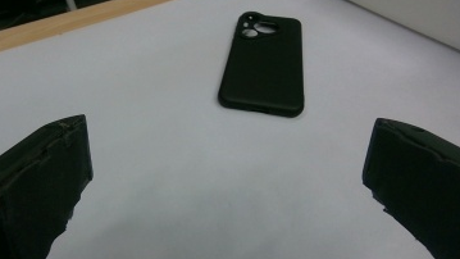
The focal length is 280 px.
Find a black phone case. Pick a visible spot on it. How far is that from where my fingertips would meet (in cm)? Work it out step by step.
Where the fingertips would meet: pixel (224, 135), depth ≈ 11.4 cm
Black phone case: pixel (263, 67), depth ≈ 28.2 cm
Forward = object depth − fingertip depth = 28.2 − 11.4 = 16.8 cm
Right of the fingertips ≈ 5.3 cm
Down from the fingertips ≈ -5.8 cm
Total distance = √(forward² + right² + down²) = √(16.8² + 5.3² + (-5.8)²) = 18.5 cm
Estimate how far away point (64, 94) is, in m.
0.27
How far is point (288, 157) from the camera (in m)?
0.22
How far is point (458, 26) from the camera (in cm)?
29.9
